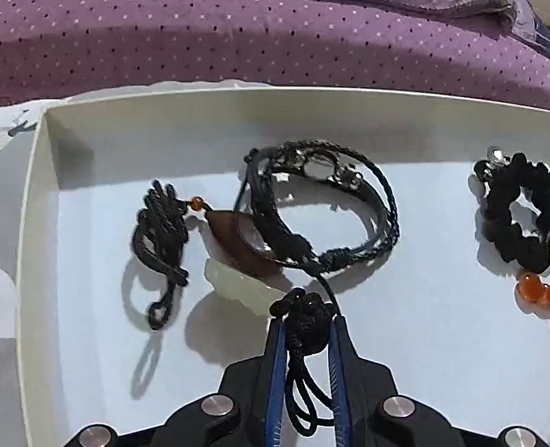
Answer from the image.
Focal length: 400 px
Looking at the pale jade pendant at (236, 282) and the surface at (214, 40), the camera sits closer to the pale jade pendant at (236, 282).
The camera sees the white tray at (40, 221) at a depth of 140 mm.
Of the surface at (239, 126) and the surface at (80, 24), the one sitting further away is the surface at (80, 24).
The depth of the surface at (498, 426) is 150 mm.
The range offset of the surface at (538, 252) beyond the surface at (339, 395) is 101 mm.
